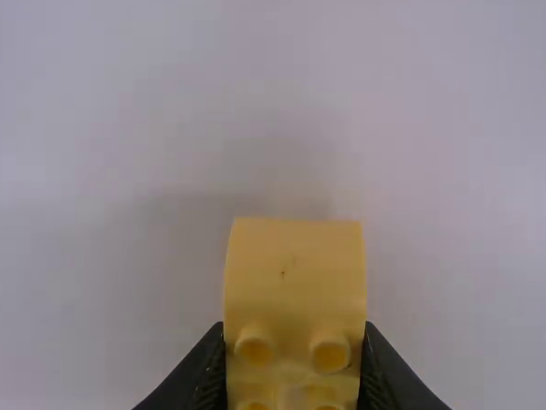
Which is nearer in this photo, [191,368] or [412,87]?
[191,368]

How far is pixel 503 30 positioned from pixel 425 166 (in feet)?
0.152

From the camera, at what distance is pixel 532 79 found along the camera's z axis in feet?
0.353

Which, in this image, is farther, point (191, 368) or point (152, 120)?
point (152, 120)

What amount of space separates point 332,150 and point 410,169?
0.085ft

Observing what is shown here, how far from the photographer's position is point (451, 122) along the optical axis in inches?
4.34

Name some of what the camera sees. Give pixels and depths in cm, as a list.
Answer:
- yellow block (294, 275): 8.1 cm

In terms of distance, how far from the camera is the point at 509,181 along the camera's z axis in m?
0.112

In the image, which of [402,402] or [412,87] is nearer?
[402,402]

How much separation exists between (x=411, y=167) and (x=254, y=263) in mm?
62

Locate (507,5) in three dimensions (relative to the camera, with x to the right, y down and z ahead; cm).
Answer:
(7.0, -6.0, 10.5)

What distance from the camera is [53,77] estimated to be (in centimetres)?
11.2

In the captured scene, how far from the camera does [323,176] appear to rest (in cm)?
11.4

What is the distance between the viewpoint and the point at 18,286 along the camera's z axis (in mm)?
123

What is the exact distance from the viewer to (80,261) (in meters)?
0.121

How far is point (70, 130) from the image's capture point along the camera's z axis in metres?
0.114

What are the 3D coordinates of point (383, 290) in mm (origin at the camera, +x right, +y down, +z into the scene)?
(37, 29, 119)
